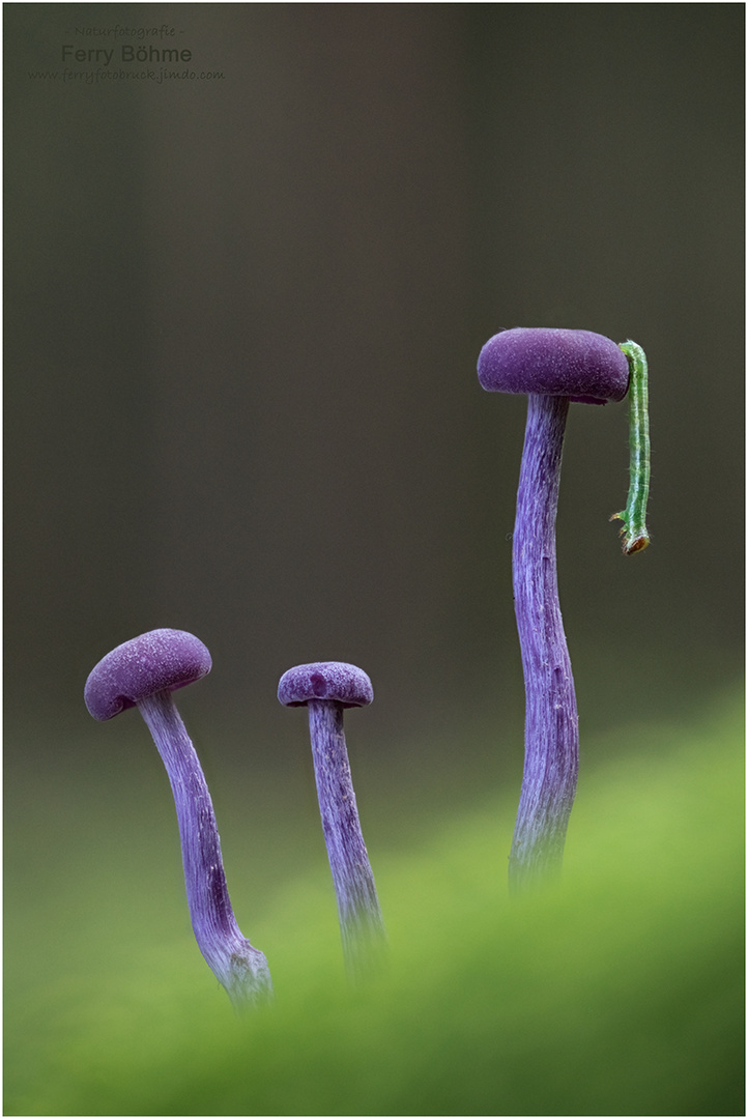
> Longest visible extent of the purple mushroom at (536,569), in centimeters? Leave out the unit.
5.7
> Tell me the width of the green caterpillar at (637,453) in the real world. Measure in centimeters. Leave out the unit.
0.2
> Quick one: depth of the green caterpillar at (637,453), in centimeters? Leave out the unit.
15.8
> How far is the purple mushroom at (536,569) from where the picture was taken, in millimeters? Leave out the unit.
159
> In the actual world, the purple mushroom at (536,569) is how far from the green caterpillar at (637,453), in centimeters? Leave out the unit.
1.6
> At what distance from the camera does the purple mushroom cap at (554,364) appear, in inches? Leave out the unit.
5.9
